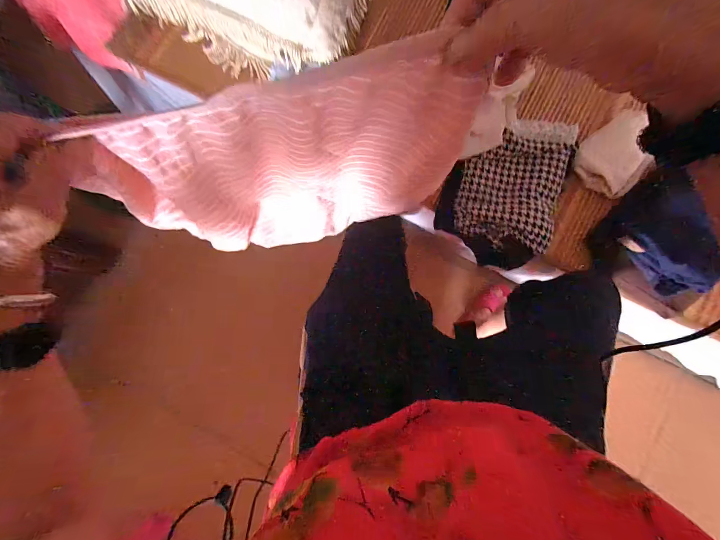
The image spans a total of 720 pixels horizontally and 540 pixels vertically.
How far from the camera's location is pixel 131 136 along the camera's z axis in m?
0.216

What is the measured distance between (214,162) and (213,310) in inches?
9.10

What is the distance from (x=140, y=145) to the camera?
222 mm

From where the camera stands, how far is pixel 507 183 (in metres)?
0.580

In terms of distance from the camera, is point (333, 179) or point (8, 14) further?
point (8, 14)

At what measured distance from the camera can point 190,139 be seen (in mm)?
235

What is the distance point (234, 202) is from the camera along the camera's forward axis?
1.064 feet

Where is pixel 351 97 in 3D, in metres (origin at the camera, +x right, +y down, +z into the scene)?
(-0.006, -0.115, 0.213)

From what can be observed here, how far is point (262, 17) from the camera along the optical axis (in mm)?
555

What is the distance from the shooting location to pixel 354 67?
193mm

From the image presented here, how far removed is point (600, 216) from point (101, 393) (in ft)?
2.528

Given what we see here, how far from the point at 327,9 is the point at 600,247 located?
0.653 metres

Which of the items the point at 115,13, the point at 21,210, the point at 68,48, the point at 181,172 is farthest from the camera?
the point at 68,48

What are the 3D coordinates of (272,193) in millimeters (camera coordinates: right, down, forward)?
(-103, -91, 377)

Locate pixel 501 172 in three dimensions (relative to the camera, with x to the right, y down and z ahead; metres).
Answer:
(0.258, -0.178, 0.582)

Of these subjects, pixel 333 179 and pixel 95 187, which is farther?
pixel 333 179

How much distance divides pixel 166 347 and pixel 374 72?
1.194 feet

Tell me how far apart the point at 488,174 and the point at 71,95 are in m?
1.024

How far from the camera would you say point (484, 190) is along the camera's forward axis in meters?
0.579

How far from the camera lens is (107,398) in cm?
31.1

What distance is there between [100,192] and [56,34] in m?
0.811

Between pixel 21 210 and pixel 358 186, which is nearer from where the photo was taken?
pixel 21 210

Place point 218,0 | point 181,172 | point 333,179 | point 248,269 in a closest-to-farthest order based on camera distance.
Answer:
point 181,172, point 333,179, point 248,269, point 218,0
